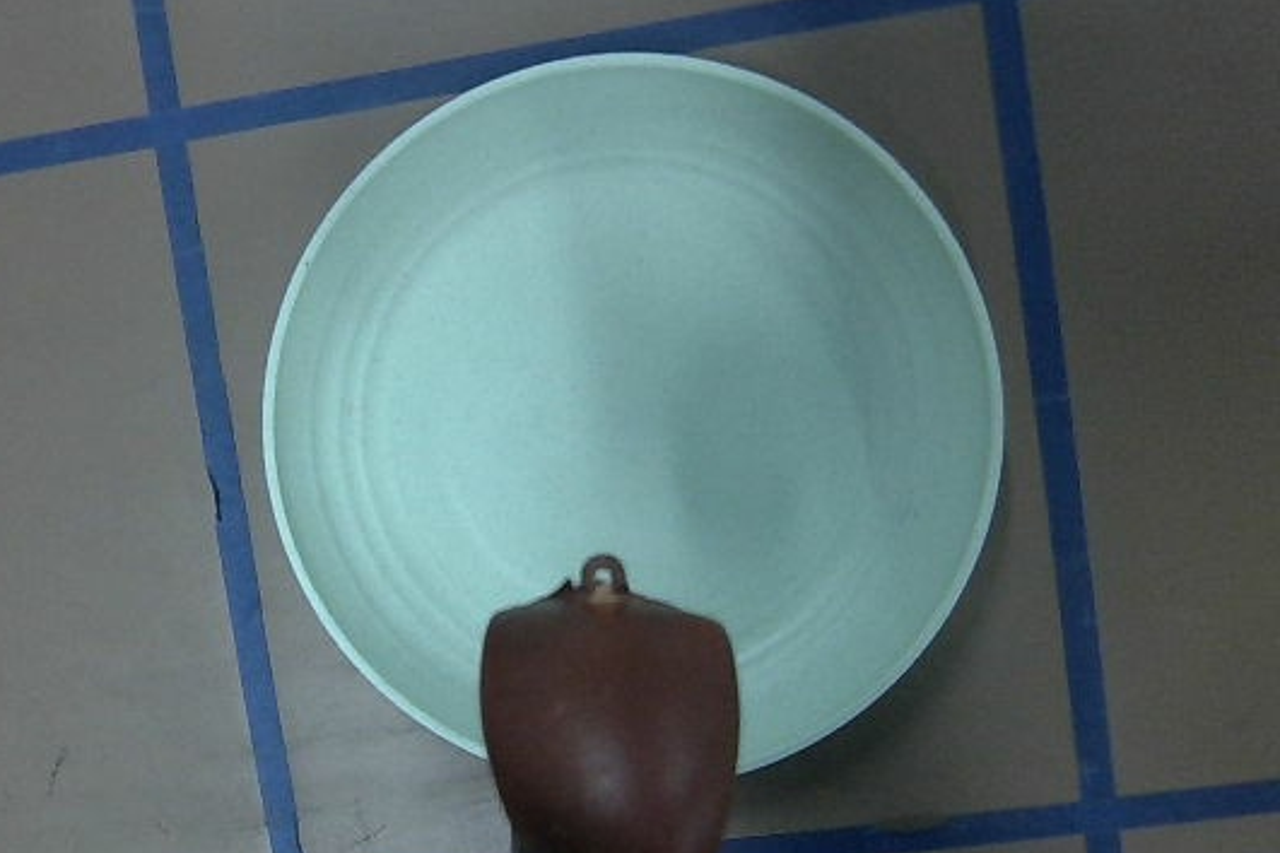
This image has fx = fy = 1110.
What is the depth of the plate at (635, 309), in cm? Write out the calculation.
Real span ≈ 19.9 cm
Edge pixels: (267, 384), (1001, 431)
Span in pixels = √((1001 − 267)² + (431 − 384)²) = 736 px
Depth = focal length × real span / span in pixels = 1110 × 19.9 / 736 = 30.0 cm
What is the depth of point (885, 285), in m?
0.31
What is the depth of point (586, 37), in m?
0.32
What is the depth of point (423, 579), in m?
0.33
